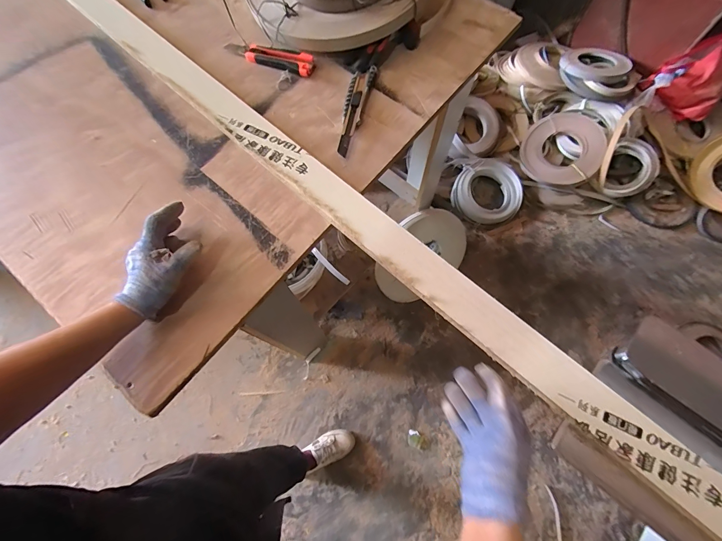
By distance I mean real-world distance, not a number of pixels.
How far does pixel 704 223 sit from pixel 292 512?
6.587 ft

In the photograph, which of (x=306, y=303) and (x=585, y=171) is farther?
(x=585, y=171)

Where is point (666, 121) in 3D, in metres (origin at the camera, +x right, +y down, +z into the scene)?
(1.437, -0.699, 1.593)

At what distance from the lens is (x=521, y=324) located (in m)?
0.428

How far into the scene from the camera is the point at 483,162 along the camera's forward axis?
1482 mm

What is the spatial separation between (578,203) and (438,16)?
119.2 cm

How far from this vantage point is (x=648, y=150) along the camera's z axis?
1.473 metres

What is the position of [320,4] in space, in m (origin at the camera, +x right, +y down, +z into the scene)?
(-0.065, -0.423, 0.539)

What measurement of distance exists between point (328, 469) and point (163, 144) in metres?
1.119

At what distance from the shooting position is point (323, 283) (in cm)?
112.5

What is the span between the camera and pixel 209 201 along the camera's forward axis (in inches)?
19.40

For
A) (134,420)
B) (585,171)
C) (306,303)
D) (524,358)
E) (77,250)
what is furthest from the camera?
(585,171)

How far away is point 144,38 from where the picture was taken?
0.643 meters

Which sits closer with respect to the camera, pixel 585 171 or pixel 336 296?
pixel 336 296

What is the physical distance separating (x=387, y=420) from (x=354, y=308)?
0.430 metres

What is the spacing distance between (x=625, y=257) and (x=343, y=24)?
4.812 ft

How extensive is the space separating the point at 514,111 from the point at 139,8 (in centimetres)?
155.3

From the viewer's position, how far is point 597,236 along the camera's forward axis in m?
1.495

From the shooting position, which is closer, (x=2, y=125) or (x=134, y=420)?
(x=2, y=125)

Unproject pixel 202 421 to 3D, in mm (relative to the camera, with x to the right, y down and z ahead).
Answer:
(-589, 563, 1262)

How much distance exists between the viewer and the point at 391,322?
52.98 inches

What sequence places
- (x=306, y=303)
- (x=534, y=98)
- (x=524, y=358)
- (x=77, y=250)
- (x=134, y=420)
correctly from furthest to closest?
(x=534, y=98), (x=134, y=420), (x=306, y=303), (x=77, y=250), (x=524, y=358)

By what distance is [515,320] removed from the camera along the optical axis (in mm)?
430
